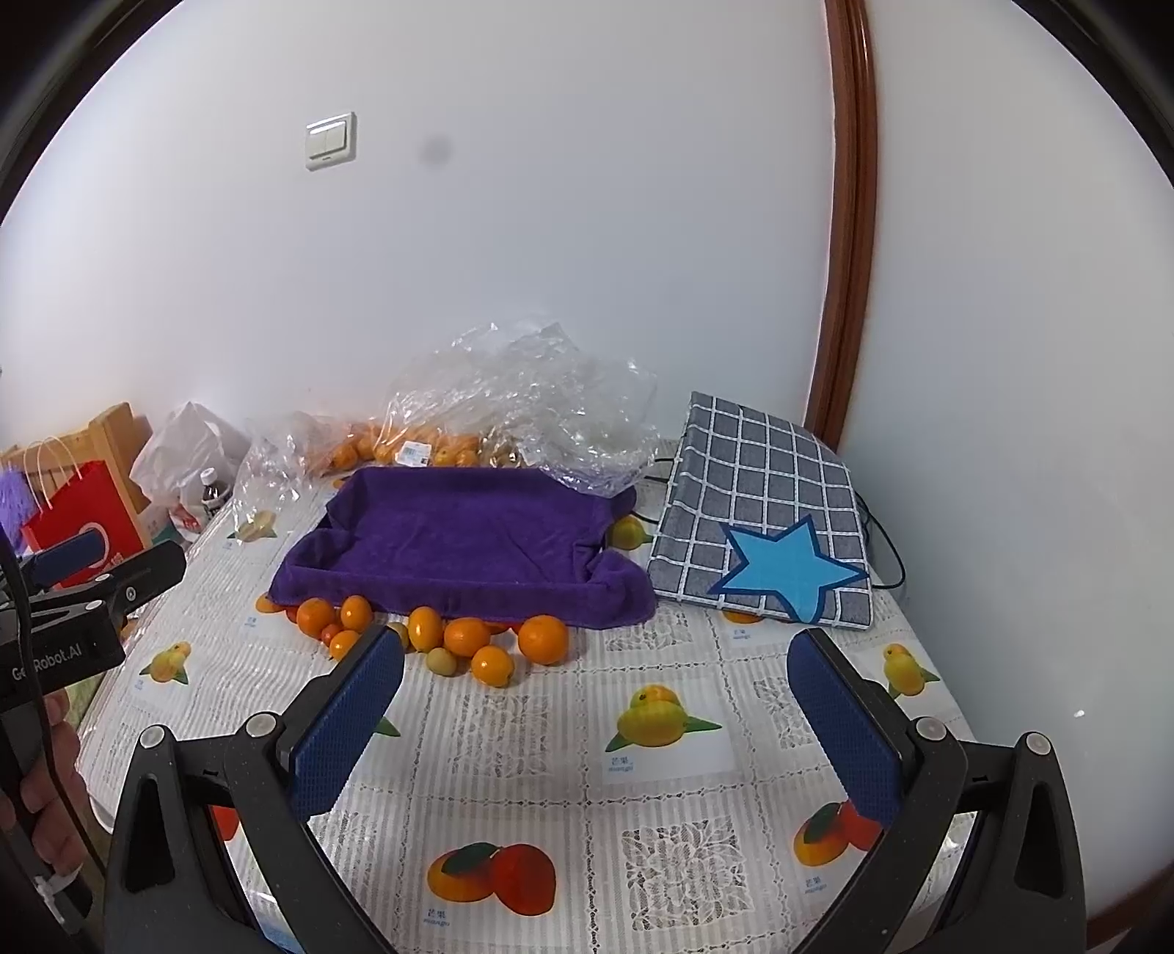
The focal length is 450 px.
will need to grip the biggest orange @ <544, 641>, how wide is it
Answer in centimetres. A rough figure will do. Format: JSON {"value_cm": 4}
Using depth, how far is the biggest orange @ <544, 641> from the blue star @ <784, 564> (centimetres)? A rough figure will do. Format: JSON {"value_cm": 26}
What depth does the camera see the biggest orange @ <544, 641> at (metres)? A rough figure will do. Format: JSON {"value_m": 0.35}
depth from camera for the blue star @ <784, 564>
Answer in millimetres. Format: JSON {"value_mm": 439}
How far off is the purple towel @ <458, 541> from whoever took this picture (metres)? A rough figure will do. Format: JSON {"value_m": 0.49}
